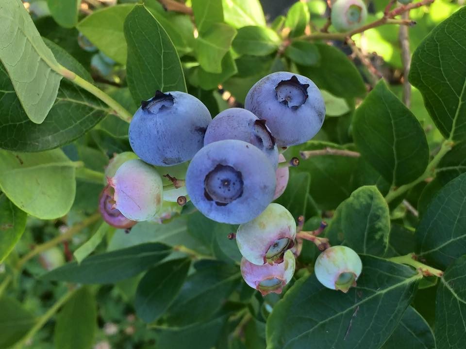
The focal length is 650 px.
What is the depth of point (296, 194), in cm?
15.4
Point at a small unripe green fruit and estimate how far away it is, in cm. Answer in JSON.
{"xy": [338, 268], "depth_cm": 12.9}
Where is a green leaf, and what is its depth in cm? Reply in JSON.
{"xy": [110, 265], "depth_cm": 18.3}
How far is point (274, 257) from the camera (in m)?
0.116
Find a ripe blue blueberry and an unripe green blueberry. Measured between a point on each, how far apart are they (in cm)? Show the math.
Ripe blue blueberry: at (230, 181), depth ≈ 10.1 cm
Unripe green blueberry: at (267, 235), depth ≈ 11.1 cm
Difference in the image plane ≈ 1.1 cm
Depth difference = 11.1 − 10.1 = 1.0 cm
Distance = √(difference in the image plane² + depth difference²) = √(1.1² + 1.0²) = 1.5 cm
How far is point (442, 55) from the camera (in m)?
0.138
